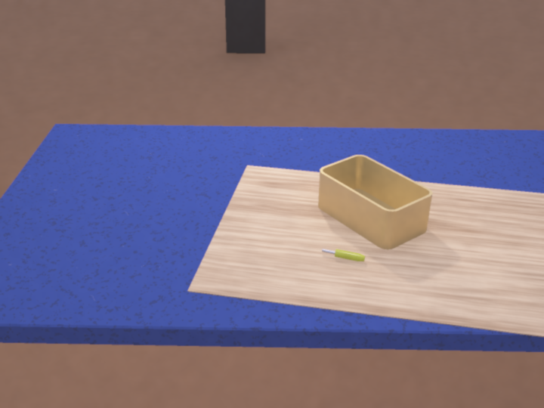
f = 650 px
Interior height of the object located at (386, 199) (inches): 2
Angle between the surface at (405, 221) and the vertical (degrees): 0
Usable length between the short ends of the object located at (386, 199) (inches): 5
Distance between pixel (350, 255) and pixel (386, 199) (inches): 6
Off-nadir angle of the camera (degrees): 59
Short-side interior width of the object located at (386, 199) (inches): 3
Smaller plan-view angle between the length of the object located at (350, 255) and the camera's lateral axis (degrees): 19
